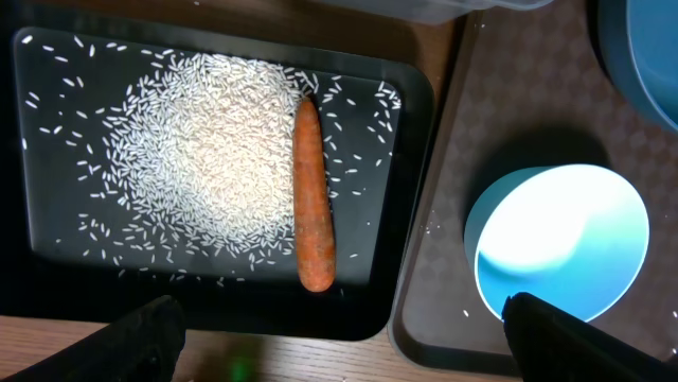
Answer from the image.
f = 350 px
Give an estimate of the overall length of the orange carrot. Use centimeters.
13.3
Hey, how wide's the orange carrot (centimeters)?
2.2
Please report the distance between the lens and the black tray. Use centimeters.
24.7
